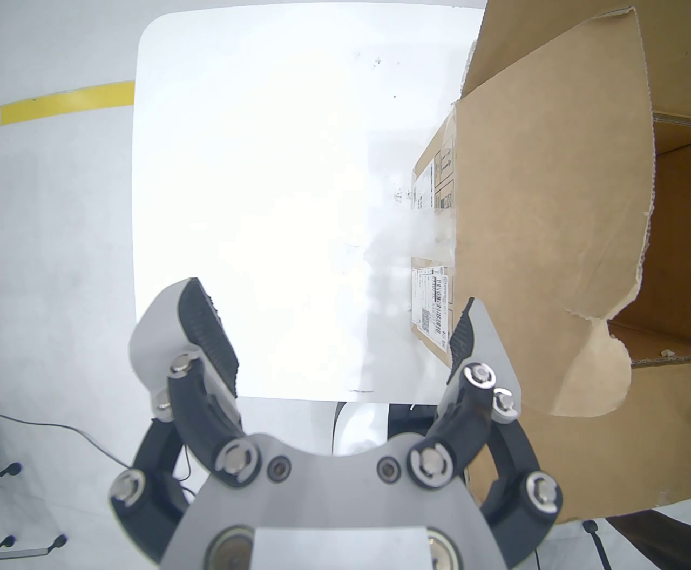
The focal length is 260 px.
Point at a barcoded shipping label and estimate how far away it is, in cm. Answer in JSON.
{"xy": [430, 284], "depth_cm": 29.6}
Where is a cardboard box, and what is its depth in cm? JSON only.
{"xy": [548, 135], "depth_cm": 14.2}
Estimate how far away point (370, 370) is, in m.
0.398
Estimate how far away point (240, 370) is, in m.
0.404
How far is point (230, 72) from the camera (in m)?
0.366
